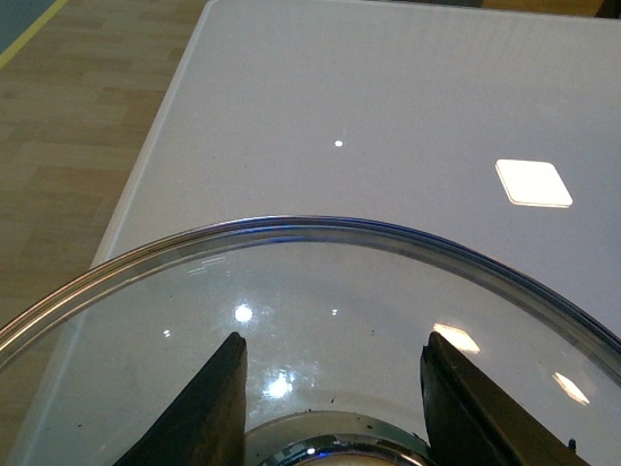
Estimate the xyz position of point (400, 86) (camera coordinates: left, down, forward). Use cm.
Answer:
(-8.1, -13.1, 41.4)

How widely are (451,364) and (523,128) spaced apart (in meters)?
0.351

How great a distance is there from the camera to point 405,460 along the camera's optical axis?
2.82 inches

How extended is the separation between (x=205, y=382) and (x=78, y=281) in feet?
0.301

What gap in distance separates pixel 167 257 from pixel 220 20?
393 millimetres

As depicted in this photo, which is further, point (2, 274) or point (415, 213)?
point (2, 274)

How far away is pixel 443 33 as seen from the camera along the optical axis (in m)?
0.501

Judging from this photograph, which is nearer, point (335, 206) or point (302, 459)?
point (302, 459)

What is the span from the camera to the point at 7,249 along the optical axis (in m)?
1.186

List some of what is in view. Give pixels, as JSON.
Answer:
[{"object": "glass pot lid", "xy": [304, 279]}]

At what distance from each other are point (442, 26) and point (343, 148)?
0.268 meters

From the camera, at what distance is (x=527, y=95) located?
0.422 m

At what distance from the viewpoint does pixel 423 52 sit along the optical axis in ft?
1.529

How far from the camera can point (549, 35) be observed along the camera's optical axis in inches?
20.44

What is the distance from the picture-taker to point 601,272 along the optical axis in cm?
27.7

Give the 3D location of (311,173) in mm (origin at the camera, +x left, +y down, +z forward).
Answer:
(-1, -41, 316)

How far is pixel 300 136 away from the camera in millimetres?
347

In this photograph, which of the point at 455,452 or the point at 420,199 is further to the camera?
the point at 420,199
